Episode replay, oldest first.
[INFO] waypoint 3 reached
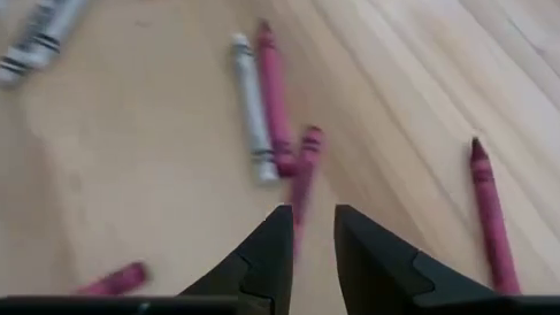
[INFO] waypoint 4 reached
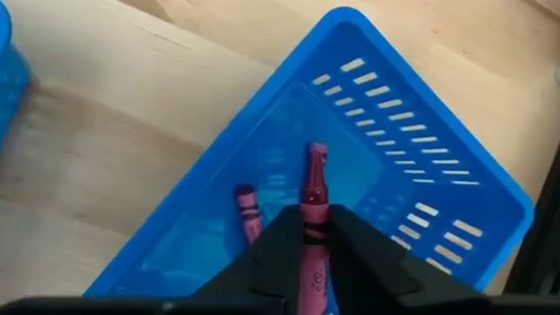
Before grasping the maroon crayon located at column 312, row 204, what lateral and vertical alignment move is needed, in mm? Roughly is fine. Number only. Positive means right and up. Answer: [-3, 8]
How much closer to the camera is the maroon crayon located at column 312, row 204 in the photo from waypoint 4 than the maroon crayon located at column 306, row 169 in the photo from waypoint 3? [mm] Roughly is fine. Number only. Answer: 69
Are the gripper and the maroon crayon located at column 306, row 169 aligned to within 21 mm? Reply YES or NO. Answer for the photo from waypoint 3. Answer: YES
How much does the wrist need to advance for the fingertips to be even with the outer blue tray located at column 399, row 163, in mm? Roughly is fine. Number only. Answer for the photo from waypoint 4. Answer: 72
